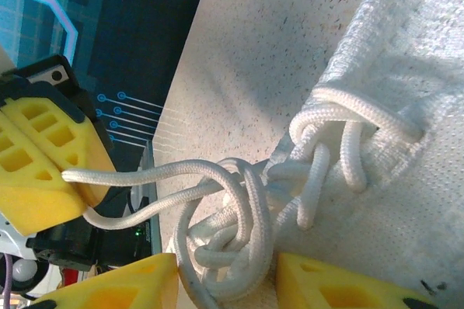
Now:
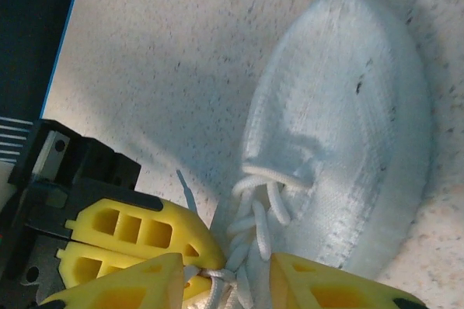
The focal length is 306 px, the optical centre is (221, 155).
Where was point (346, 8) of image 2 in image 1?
out of view
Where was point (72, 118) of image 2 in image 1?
[186, 97]
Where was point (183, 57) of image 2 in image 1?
[291, 11]
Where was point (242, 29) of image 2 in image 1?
out of view
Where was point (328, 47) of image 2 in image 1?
out of view
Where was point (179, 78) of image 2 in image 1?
[282, 37]
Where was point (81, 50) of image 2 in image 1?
[202, 32]
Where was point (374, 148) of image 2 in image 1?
out of view
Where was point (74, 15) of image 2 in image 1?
[202, 1]
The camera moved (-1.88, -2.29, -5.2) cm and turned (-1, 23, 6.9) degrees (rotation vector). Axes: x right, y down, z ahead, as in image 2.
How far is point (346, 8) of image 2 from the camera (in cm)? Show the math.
Match in image 1: out of view, so can't triangulate
Depth ≈ 13.7 cm
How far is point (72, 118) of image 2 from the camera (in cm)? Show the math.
Match in image 1: (186, 97)
Lens distortion: small
With the camera's turn undone = (186, 97) rotated by (1, -23, -6.9) degrees = (39, 96)
Shift in x = 39 - 72 = -33 px
Pixels from centre = 39 - 221 = -182 px
Depth = (focal length * move right - pixels from centre * move ahead) / shift = (306 * (-1.88) - (-182) * (-5.2)) / (-33) = (-575.28 - 946.4) / (-33) = -1521.68 / (-33) = 46.1 cm
